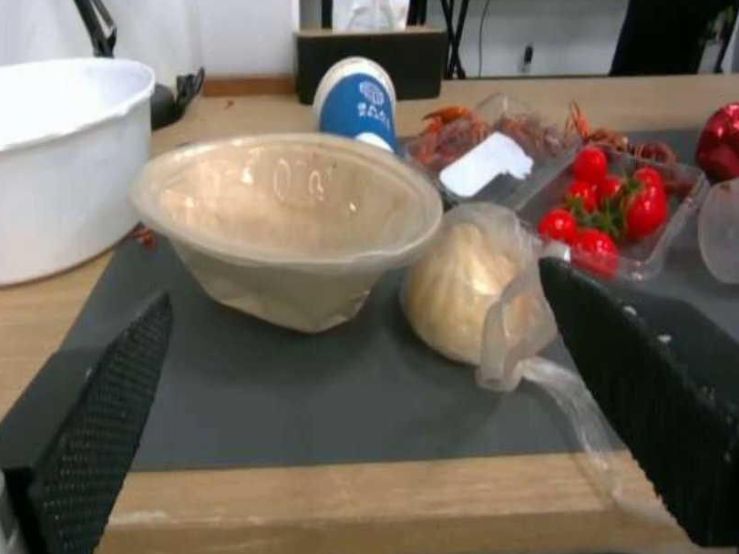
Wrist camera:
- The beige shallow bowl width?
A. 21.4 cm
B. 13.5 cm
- B. 13.5 cm
